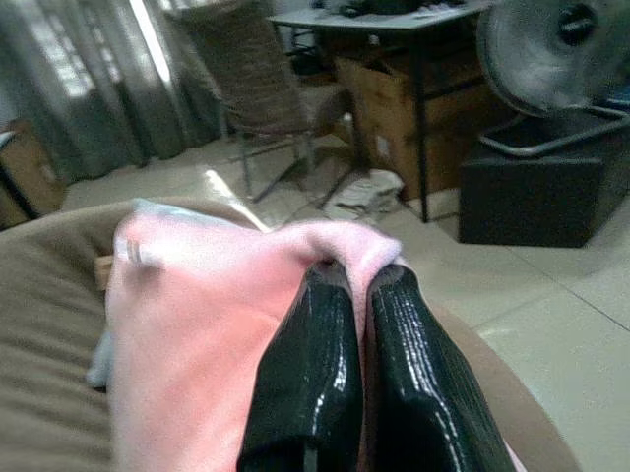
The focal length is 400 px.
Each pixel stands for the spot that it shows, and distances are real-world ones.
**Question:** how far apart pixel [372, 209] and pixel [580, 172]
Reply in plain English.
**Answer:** Close to 0.653 metres.

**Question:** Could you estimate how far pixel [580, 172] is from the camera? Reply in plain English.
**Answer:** The camera is 1.027 metres from pixel [580, 172].

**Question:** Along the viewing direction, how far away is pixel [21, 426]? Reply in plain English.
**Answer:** It's 0.407 metres away.

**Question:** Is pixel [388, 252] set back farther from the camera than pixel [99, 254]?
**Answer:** Nope.

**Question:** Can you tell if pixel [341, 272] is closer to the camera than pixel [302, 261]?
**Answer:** Yep.

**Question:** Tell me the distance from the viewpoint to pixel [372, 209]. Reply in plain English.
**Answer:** Pixel [372, 209] sits about 1.468 metres away.

